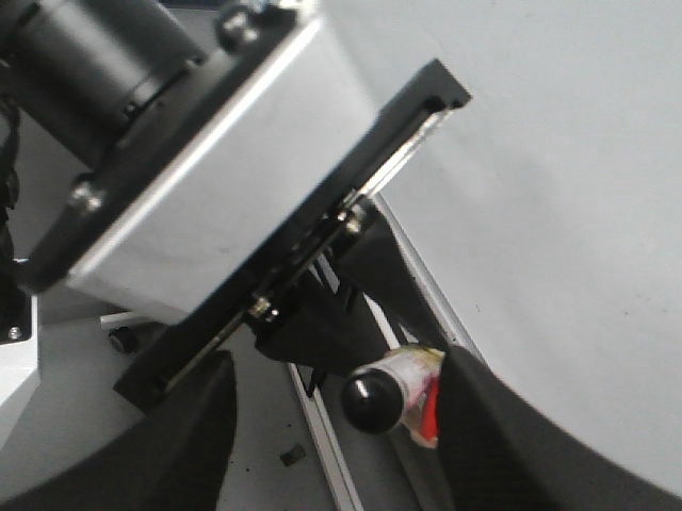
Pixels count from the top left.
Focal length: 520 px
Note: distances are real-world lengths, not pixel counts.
range point (x=478, y=231) to point (x=410, y=318): 7.4 inches.
Distance (point (x=305, y=82), point (x=112, y=65)): 2.0 inches.
closer: point (x=351, y=17) or point (x=305, y=82): Point (x=305, y=82).
distance from camera to point (x=51, y=77): 4.7 inches.
distance point (x=351, y=17) to point (x=25, y=29): 16.0 inches.
point (x=410, y=318) depth from viewpoint: 7.1 inches.
far object point (x=478, y=231) vs point (x=112, y=65): Point (x=478, y=231).
